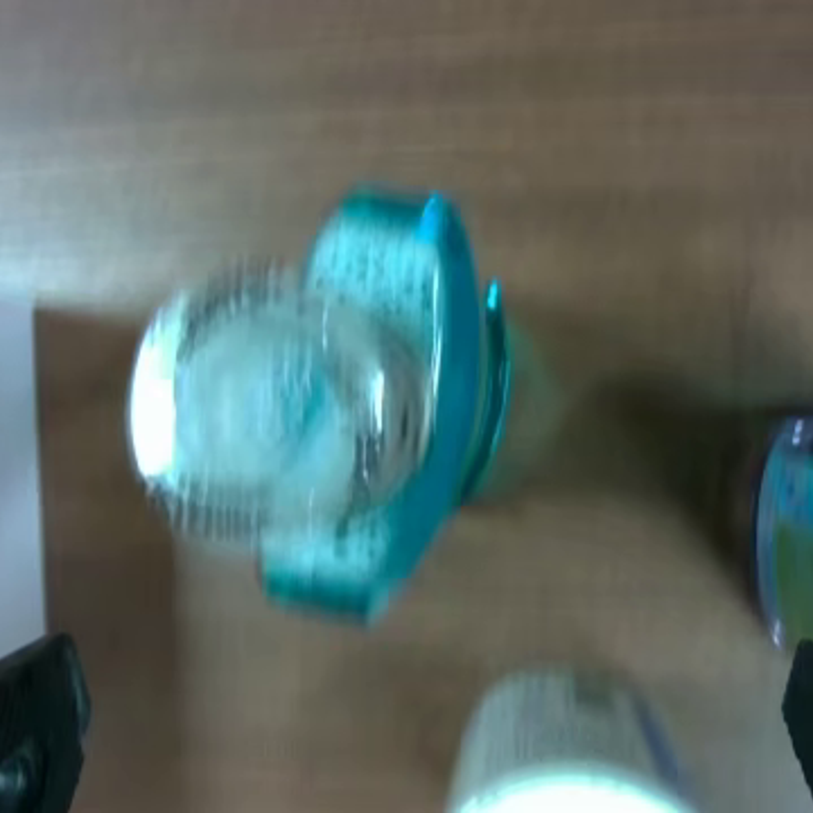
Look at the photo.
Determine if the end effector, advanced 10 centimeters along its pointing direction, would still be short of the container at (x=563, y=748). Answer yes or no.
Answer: no
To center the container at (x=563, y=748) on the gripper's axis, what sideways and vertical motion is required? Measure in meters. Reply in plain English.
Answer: To center the container at (x=563, y=748) on the tool axis, the gripper moves 0.029 meters right and 0.092 meters down.
